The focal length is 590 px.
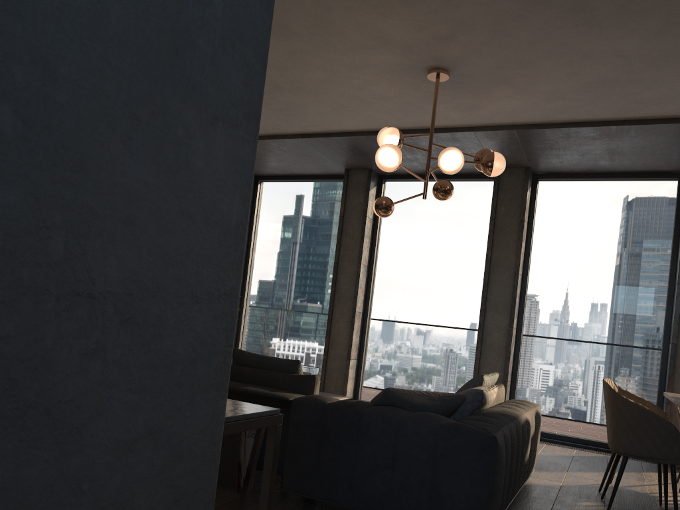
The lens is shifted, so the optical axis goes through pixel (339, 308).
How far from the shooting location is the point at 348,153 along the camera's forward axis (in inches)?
268

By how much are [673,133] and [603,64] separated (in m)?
1.46

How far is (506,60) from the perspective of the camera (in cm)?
427

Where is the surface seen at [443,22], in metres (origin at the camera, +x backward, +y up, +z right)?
(-3.86, 1.88, 0.68)

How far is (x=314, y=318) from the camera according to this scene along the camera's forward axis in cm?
787

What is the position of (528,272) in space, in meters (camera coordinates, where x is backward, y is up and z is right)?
(-6.71, 0.41, 2.15)

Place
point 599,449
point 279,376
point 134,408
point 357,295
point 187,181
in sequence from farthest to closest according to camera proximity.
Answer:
point 357,295
point 599,449
point 279,376
point 187,181
point 134,408

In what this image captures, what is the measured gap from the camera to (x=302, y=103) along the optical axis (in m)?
5.57

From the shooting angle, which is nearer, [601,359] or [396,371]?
[601,359]

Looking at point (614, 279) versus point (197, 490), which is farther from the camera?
point (614, 279)

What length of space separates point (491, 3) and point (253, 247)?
17.6 ft

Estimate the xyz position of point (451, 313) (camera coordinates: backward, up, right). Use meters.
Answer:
(-7.09, -0.05, 1.35)

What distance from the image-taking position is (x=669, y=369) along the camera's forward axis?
19.1 ft

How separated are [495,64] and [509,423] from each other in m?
2.69

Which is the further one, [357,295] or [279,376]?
[357,295]

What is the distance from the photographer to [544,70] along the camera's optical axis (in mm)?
4357

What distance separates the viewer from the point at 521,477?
362 cm

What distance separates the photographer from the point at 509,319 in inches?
257

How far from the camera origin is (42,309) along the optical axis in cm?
54

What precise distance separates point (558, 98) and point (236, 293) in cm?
476

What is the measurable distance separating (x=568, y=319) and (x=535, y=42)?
3.42m

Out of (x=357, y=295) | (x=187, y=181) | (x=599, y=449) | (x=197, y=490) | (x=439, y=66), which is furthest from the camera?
(x=357, y=295)

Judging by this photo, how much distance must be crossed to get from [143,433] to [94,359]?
0.39 feet
